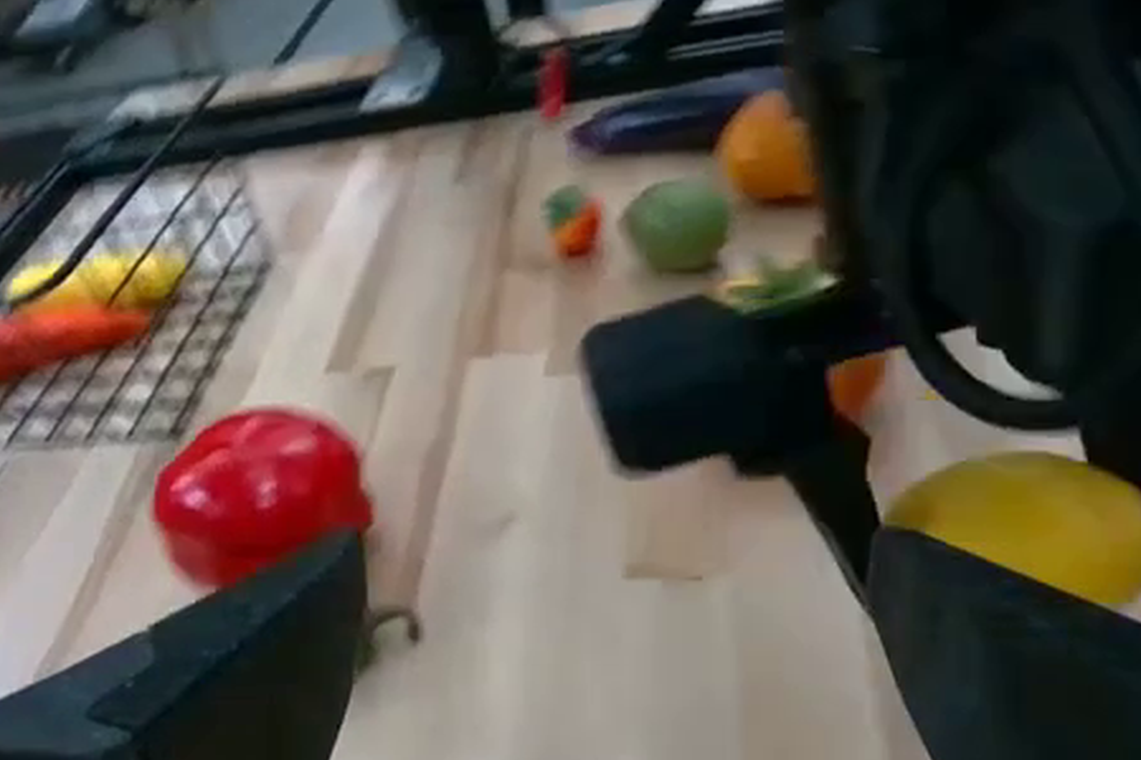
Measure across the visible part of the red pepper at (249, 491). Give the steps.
True span ≈ 8.2 cm
Endpoints: (161, 527), (354, 449)
Apparent span = √((354 - 161)² + (527 - 449)²) = 208 px
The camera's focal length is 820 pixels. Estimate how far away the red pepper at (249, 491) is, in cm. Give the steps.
Depth = focal length · true span / apparent span = 820 · 8.2 / 208 = 32.3 cm
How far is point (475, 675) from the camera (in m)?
0.32
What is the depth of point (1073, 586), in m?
0.20
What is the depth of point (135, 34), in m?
3.74
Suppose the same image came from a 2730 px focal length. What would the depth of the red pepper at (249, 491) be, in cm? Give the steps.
Depth = focal length · true span / apparent span = 2730 · 8.2 / 208 = 107.6 cm
